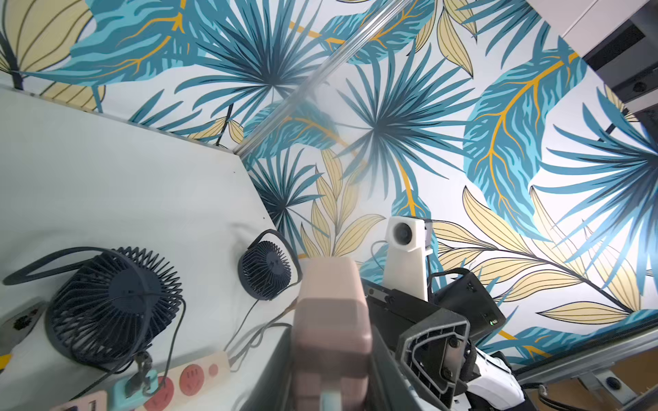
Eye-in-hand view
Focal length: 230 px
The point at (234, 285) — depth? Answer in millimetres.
531 millimetres.
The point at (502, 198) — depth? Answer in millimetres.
622 millimetres.
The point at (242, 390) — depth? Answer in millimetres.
419 millimetres.
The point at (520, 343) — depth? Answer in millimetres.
621 millimetres.
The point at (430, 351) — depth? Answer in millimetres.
179 millimetres.
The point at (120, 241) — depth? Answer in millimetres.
384 millimetres.
